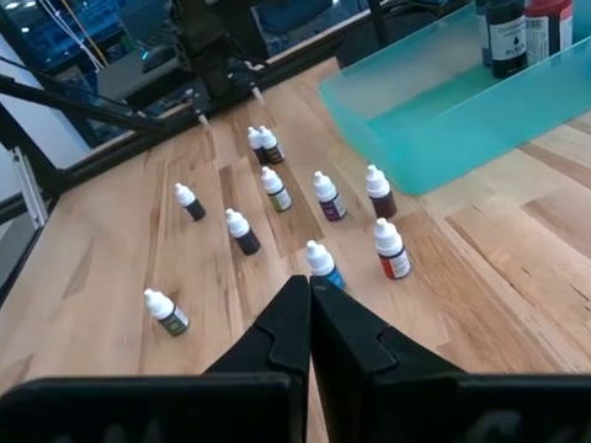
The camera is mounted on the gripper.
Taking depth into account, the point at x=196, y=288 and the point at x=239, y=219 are 77 millimeters apart.
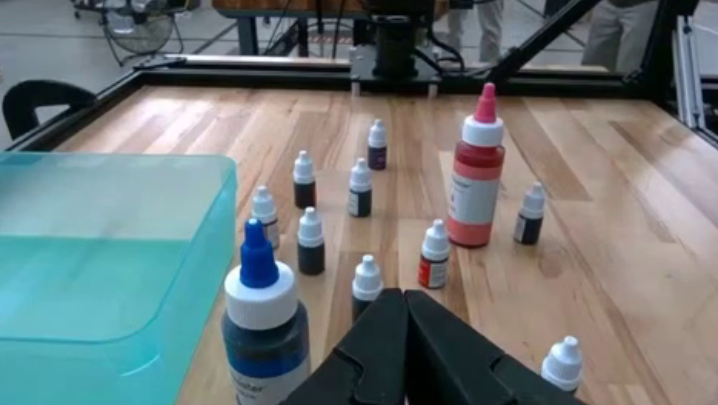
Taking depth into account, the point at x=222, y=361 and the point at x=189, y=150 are 319 millimeters apart.
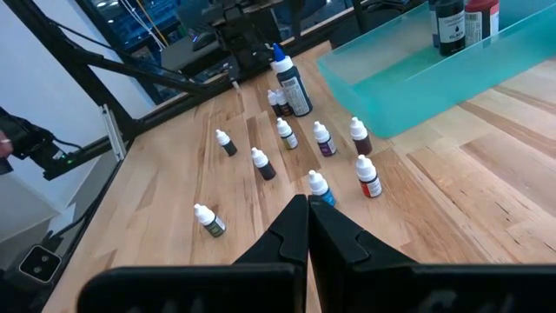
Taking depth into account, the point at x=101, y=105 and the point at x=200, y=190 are 461 millimeters apart.
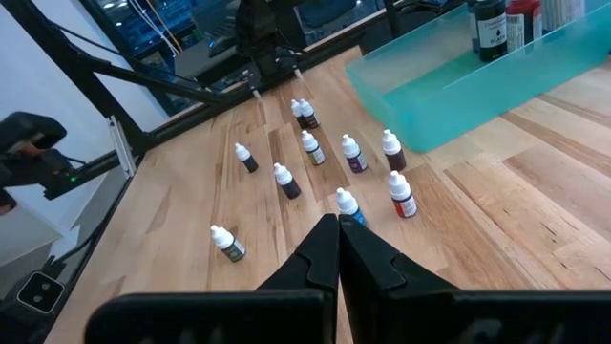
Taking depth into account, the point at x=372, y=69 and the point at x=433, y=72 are 98 millimeters apart.
